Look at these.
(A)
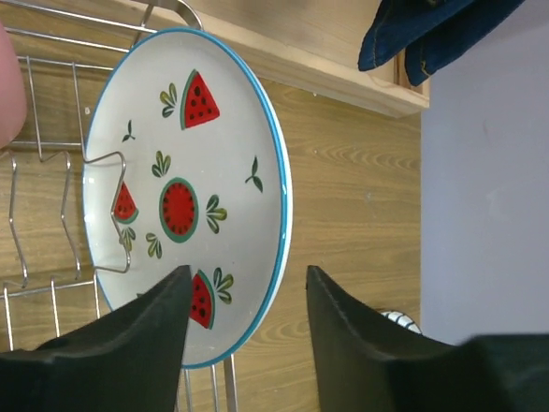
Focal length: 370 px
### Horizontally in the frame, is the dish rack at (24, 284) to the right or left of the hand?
Left.

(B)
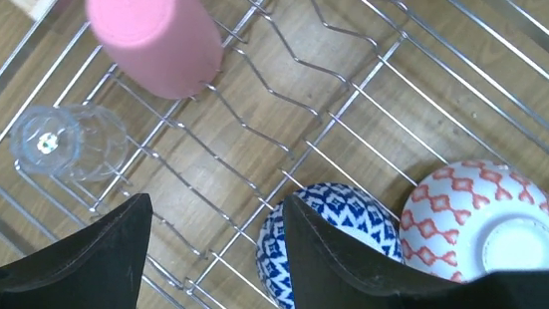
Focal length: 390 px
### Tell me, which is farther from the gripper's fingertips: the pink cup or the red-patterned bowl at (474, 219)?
The red-patterned bowl.

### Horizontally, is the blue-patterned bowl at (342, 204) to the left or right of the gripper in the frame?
Right.

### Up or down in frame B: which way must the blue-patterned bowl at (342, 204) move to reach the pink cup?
Up.

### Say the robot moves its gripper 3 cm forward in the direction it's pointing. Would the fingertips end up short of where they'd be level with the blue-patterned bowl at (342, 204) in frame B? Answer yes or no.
Yes.

